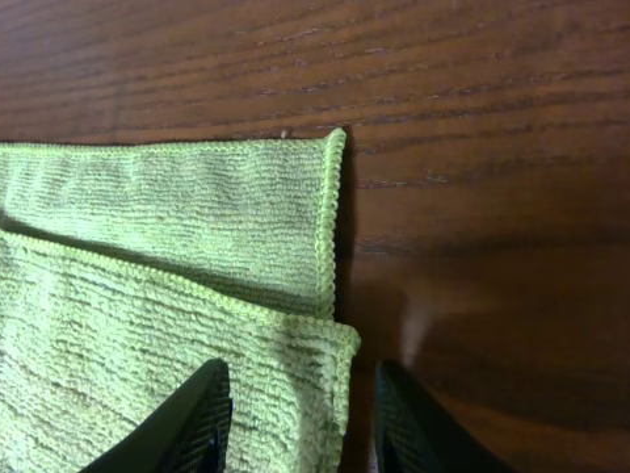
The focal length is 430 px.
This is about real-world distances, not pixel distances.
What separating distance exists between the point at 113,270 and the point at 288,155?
0.071 metres

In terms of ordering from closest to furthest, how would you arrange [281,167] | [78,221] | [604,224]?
[604,224]
[281,167]
[78,221]

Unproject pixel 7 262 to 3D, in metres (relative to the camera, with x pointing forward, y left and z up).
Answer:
(0.162, 0.121, -0.010)

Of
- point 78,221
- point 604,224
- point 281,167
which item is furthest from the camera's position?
point 78,221

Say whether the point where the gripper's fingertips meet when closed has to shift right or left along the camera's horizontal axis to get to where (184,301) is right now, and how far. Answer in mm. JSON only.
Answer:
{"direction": "left", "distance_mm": 35}

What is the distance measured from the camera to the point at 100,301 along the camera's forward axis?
0.458ft

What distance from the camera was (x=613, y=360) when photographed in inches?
3.51

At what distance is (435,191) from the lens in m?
0.107

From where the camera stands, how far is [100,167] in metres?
0.152

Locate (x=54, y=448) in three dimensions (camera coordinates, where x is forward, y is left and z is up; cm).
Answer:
(14.1, 8.9, -7.2)

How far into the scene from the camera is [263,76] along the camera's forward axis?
0.132 m

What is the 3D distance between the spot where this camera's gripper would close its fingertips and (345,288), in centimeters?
3.1

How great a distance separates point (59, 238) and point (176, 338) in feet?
0.226

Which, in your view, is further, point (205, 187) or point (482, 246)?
point (205, 187)

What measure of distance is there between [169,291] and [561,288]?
0.103 m

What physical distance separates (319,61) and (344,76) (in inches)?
0.41

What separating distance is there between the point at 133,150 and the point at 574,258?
5.42 inches

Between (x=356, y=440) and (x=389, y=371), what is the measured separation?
0.034m

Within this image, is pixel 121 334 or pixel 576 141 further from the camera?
pixel 121 334

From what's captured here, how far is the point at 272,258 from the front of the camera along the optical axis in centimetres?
11.6

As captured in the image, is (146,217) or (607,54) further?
(146,217)

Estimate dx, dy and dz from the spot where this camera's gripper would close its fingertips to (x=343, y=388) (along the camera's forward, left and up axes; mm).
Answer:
(9, -11, -3)

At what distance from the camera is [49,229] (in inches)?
6.22

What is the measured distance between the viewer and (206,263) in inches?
4.96

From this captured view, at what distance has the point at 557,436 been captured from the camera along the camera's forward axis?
0.092 metres

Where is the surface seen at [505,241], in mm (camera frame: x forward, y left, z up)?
(100, -44, -1)

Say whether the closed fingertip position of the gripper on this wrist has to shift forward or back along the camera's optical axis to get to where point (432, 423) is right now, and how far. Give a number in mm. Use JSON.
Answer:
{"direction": "back", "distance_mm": 30}
